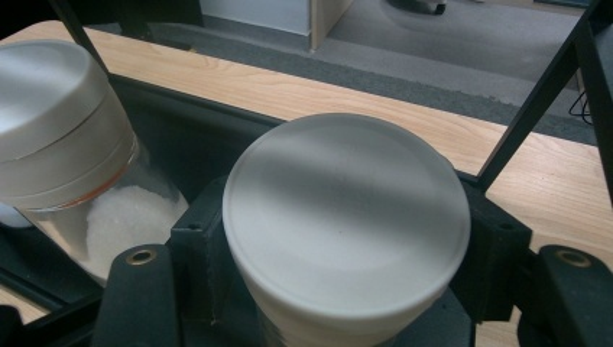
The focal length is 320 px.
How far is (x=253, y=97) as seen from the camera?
0.324 metres

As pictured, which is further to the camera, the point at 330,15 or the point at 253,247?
the point at 330,15

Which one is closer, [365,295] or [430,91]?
[365,295]

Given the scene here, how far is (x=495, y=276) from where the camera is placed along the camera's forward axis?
0.239 feet

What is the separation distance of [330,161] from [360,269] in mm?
30

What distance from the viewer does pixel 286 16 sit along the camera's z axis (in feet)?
5.114

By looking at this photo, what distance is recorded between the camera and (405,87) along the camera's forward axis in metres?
1.425

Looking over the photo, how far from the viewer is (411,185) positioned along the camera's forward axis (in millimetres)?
77

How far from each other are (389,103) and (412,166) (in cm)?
27.8

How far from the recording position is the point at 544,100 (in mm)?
224

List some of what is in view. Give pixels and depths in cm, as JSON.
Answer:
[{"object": "round white-lidded jar", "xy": [347, 229], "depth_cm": 6.9}]

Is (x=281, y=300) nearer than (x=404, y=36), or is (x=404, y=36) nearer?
(x=281, y=300)

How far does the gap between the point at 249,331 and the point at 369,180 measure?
16.2 cm

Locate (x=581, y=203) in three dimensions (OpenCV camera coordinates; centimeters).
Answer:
(24.8, 2.7, 28.1)

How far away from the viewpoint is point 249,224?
71 millimetres

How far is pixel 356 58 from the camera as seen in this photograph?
5.131 ft

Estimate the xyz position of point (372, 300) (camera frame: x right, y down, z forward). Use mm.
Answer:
(13, 25, 61)

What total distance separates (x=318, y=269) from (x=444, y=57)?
5.748 feet
